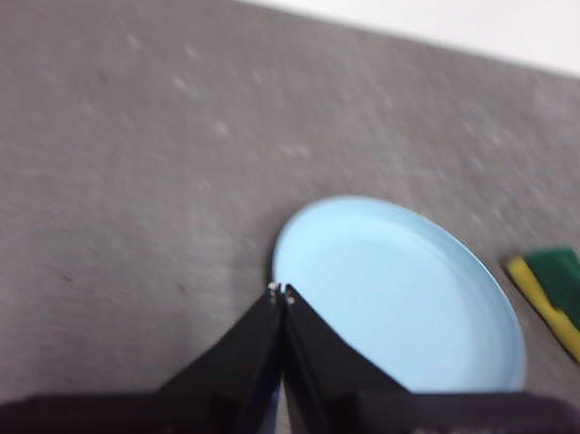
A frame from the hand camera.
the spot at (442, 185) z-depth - 20.9 inches
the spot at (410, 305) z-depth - 15.4 inches
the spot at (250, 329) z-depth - 4.0 inches
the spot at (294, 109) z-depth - 21.1 inches
